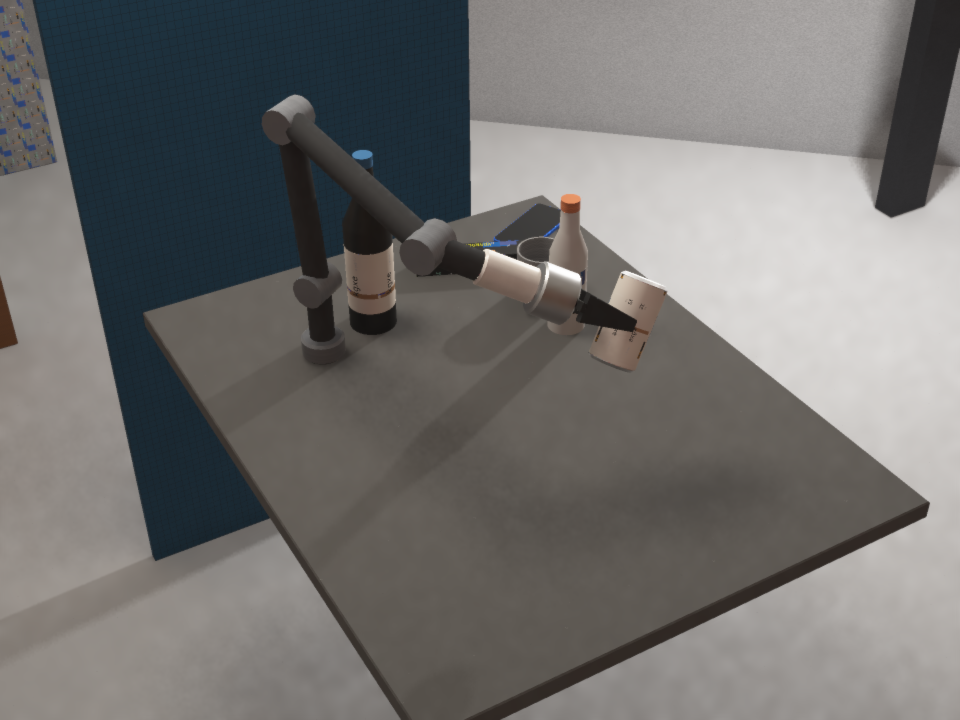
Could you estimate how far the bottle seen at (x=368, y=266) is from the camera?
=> 2.0 m
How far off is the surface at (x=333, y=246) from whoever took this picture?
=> 2.6 m
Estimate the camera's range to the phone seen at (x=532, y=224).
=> 2.4 m
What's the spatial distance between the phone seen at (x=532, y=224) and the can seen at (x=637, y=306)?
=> 0.7 m
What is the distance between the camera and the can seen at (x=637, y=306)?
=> 1.7 m
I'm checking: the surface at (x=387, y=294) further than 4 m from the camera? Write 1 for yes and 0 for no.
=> 0
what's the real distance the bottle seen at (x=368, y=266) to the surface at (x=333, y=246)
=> 0.6 m
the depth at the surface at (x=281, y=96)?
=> 2.4 m
